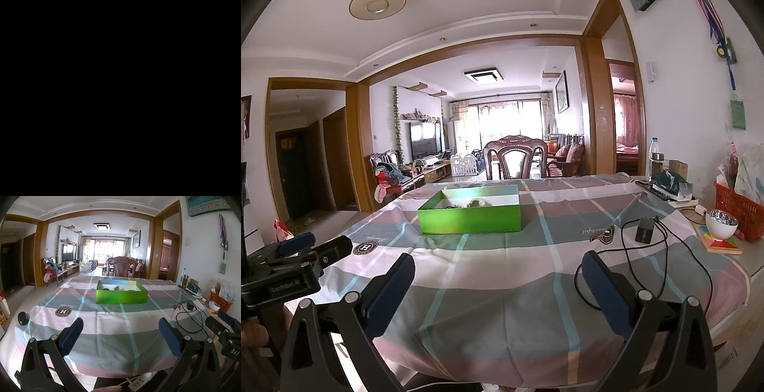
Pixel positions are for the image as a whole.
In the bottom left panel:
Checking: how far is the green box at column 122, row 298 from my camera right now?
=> 0.5m
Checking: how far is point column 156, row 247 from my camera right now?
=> 2.2m
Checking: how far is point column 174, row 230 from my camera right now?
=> 2.1m
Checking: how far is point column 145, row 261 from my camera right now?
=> 2.9m
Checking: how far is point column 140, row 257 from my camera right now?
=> 3.6m
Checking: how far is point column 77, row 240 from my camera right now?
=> 4.7m
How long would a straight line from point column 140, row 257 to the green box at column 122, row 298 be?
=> 3.5m
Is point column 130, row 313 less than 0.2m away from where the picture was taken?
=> No
